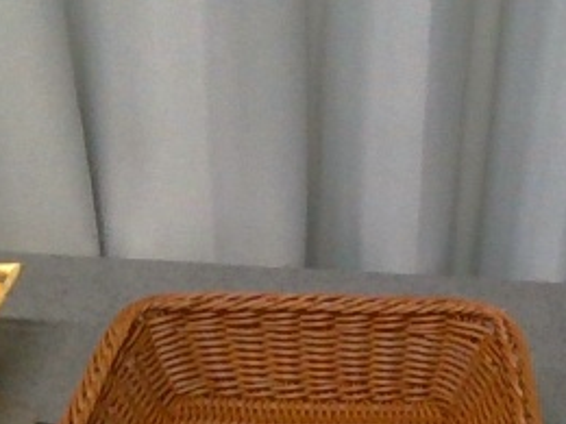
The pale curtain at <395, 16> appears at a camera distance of 61.8 centimetres.
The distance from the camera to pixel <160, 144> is 67.9 centimetres.
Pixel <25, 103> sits 65.8 centimetres from the camera.
